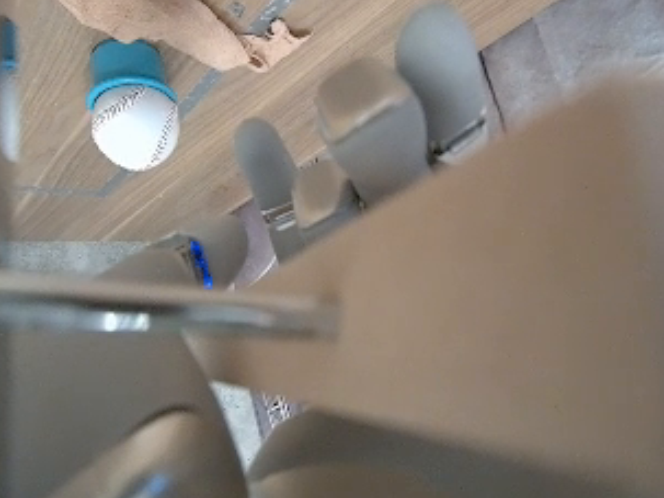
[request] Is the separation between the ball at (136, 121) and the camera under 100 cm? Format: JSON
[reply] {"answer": true}
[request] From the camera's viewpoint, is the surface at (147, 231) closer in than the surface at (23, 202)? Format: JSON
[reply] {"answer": false}
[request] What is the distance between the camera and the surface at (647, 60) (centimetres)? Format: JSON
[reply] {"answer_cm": 45.6}
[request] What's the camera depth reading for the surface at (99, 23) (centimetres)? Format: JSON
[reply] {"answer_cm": 40.4}
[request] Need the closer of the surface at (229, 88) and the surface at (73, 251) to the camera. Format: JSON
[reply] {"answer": "surface at (229, 88)"}
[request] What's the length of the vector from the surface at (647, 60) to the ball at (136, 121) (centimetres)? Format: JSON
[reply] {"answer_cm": 47.0}
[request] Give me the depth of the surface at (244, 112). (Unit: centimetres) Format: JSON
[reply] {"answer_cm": 59.7}
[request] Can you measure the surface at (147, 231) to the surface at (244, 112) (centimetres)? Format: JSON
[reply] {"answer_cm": 43.6}
